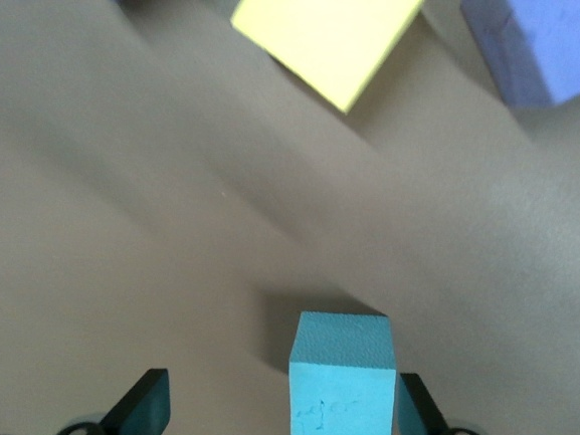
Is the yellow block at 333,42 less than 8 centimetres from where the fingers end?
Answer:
nope
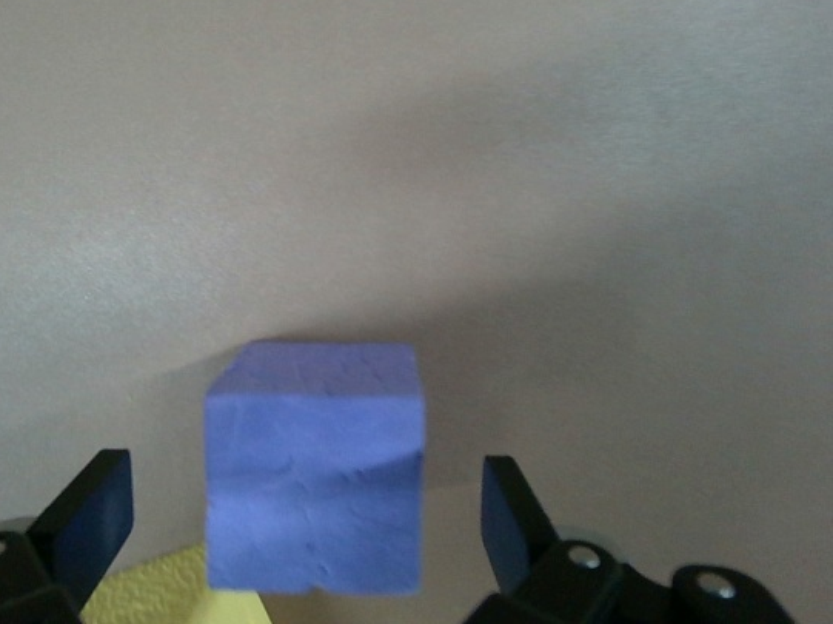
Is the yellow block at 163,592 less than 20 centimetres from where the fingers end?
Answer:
yep
